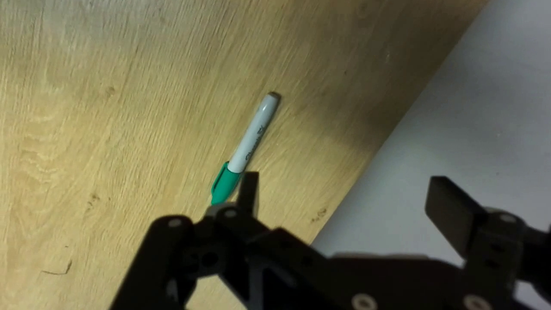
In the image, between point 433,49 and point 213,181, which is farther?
point 213,181

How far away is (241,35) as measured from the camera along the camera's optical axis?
268 millimetres

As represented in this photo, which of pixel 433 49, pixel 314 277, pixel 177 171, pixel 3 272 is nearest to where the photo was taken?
pixel 314 277

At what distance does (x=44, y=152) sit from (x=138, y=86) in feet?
0.382

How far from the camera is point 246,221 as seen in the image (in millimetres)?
111

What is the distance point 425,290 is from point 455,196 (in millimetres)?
66

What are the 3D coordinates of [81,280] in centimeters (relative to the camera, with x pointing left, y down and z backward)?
(24.5, 15.5, -39.1)

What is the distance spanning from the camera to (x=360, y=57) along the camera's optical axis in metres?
0.290

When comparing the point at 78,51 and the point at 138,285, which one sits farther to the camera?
the point at 78,51

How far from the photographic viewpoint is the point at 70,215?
1.114ft

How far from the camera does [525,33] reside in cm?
33.3

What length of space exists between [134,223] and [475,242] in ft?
1.137

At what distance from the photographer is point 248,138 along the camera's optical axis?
314mm

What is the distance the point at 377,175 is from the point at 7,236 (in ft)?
1.433

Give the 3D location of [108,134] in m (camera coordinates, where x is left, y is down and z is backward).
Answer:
(0.161, -0.020, -0.298)

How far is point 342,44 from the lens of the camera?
0.282 m

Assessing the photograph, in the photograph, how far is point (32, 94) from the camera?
0.272 meters

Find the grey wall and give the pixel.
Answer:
[473,129]
